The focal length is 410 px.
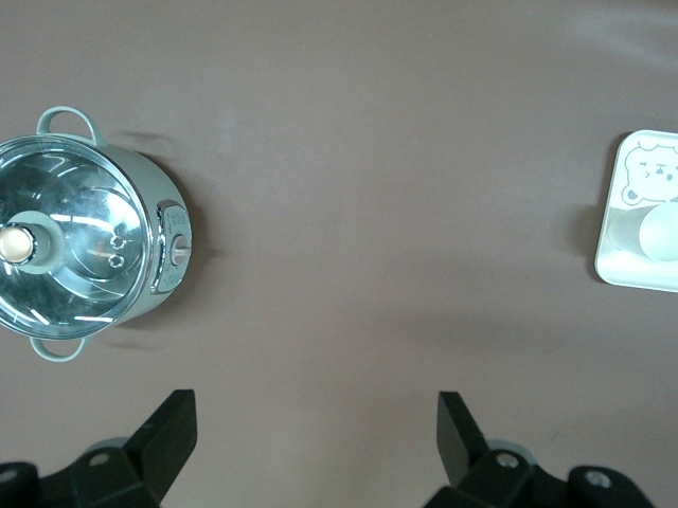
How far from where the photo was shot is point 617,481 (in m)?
0.094

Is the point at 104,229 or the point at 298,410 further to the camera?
the point at 298,410

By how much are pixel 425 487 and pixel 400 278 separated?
34.0 cm

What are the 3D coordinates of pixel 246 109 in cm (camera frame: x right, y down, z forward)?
(-13.8, -21.4, 58.8)

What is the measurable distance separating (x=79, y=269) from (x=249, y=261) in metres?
0.229

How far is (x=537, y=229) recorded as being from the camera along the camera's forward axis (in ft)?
1.959

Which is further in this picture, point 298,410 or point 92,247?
point 298,410

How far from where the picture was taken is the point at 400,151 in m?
0.590

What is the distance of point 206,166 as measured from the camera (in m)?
0.599

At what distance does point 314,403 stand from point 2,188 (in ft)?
1.638

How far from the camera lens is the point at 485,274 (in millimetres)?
607

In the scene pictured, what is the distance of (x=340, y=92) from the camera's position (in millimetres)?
582

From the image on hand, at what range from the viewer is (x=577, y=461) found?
2.091 feet

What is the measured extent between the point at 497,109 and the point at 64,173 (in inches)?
23.34

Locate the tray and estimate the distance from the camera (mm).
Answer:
(613,266), 585 mm

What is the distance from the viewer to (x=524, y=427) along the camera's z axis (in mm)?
633

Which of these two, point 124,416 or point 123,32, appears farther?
point 124,416

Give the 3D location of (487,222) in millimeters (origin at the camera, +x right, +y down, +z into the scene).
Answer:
(212, -52, 598)
